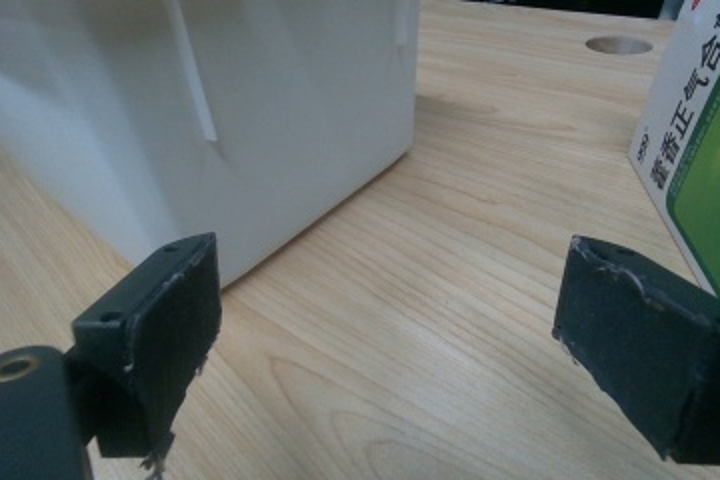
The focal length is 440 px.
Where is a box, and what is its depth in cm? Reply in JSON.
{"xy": [197, 115], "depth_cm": 13.7}
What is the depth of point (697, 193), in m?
0.167
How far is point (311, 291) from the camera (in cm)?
17.8
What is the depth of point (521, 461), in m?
0.122
